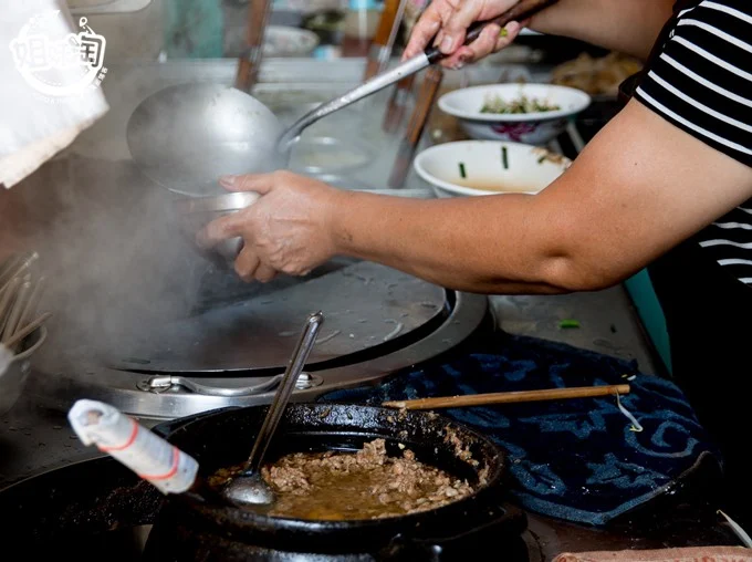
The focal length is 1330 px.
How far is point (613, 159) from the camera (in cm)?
113.6
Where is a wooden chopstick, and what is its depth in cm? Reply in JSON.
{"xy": [510, 397], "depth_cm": 132.3}
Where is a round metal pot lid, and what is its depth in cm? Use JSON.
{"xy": [281, 318], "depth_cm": 153.5}
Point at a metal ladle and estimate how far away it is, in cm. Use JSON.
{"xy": [251, 471], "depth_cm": 110.4}
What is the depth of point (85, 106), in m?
1.151
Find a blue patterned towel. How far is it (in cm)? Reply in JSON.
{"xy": [565, 432], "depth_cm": 129.9}
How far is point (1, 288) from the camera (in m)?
1.264
